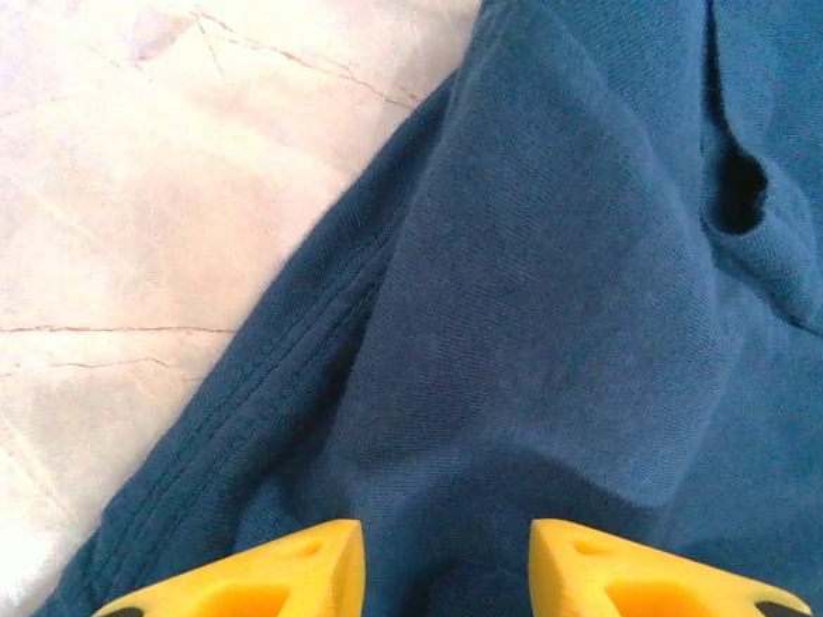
Query: From the wrist camera view, how far is the cloth at x=598, y=302 from the fingertips? Answer in inches.
Result: 2.1 inches
